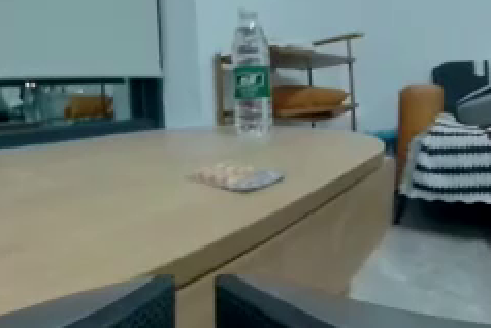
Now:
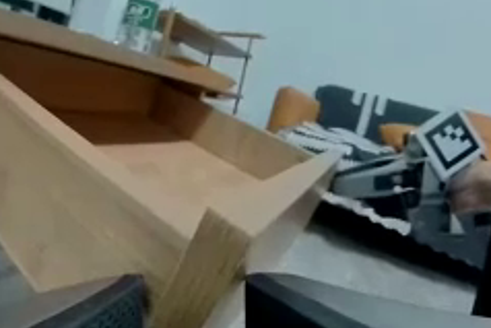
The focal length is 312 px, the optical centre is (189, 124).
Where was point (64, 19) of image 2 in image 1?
[158, 85]
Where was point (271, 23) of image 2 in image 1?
[360, 19]
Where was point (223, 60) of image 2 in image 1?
[326, 72]
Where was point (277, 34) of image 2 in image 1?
[372, 26]
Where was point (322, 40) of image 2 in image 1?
[421, 17]
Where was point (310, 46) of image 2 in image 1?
[410, 27]
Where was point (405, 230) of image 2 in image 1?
out of view
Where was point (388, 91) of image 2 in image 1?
out of view
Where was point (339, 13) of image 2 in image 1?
out of view
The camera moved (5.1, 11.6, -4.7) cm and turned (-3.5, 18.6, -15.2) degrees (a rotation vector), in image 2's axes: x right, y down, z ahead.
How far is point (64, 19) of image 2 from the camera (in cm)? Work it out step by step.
Same point in image 1: (158, 85)
Lens distortion: too large to triangulate
Depth ≈ 126.8 cm
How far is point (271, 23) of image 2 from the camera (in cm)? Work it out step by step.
Same point in image 1: (360, 19)
Lens distortion: too large to triangulate
Depth ≈ 188.1 cm
